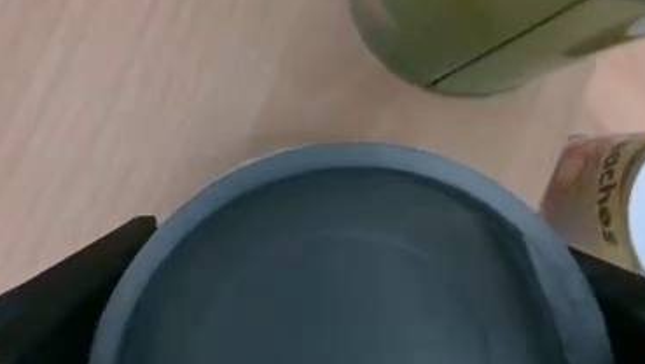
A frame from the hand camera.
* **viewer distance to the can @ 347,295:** 8.2 cm.
